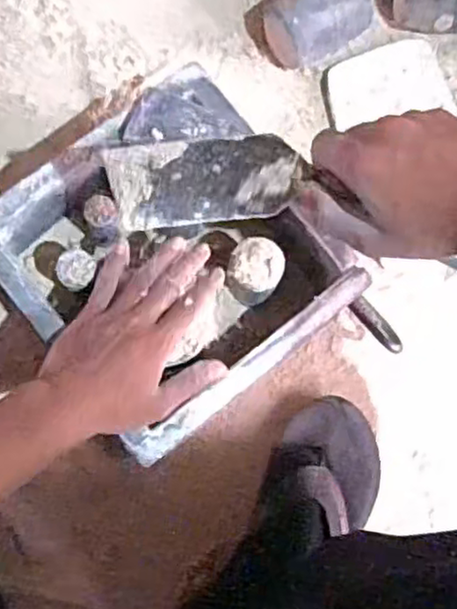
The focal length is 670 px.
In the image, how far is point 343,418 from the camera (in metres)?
0.645

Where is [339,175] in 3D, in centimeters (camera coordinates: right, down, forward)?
(6.4, -7.4, 40.1)

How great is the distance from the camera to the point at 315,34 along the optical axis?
665 mm

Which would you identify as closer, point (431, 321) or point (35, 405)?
point (35, 405)

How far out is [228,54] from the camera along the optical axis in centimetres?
71.1

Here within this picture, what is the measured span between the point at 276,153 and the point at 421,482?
386 millimetres

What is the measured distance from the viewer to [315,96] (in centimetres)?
70.9

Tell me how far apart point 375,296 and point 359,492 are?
193 millimetres

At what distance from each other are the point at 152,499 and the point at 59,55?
453mm

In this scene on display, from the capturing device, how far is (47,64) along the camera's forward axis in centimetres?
69.1

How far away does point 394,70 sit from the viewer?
28.41 inches

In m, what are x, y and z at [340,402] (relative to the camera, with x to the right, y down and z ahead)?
(0.108, 0.095, 0.651)

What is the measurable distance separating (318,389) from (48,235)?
29.2cm

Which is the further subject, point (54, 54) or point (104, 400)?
point (54, 54)

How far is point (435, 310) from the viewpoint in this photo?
69.3 centimetres

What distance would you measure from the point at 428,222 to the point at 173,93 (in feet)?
0.878

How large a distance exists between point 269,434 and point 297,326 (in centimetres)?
15.1

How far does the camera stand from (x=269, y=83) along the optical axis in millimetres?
710

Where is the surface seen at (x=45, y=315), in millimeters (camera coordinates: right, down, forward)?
(-141, 10, 513)

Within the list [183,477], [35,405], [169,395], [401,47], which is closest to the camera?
[35,405]

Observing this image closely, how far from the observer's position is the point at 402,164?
0.378 meters

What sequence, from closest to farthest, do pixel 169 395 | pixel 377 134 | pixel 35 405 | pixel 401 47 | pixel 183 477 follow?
pixel 377 134 < pixel 35 405 < pixel 169 395 < pixel 183 477 < pixel 401 47

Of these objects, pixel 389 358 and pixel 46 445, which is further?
pixel 389 358
